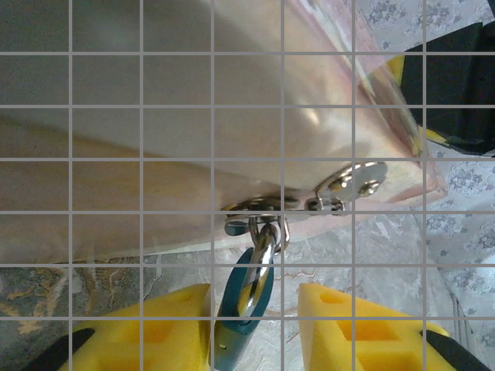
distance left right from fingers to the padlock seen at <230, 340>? Maybe 6 mm left.
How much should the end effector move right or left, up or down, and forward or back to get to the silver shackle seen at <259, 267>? That's 1 mm right, 22 mm up and 10 mm back.
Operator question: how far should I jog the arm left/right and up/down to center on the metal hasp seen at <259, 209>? 1 mm right and 33 mm up in the end effector's frame.
